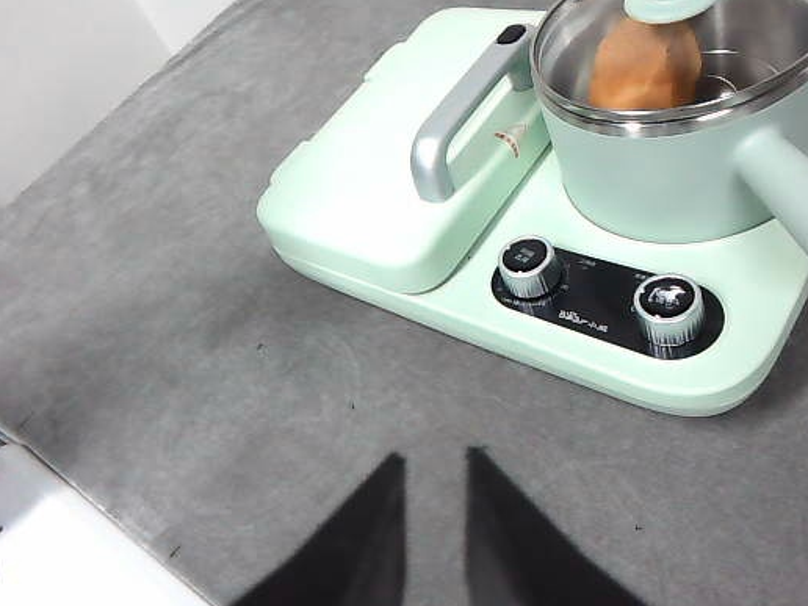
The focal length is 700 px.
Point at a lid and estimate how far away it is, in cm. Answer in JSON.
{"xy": [766, 33], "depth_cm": 38.0}
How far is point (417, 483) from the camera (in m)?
0.42
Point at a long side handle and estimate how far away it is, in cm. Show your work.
Pixel: (508, 57)
Opposite edges: (416, 188), (530, 31)
Span in pixels = sqrt((530 - 416)**2 + (188 - 31)**2) = 194 px
True span ~ 12.8 cm
Depth = focal length * true span / span in pixels = 700 * 12.8 / 194 = 46.2 cm
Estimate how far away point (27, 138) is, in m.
1.43
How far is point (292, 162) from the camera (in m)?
0.53
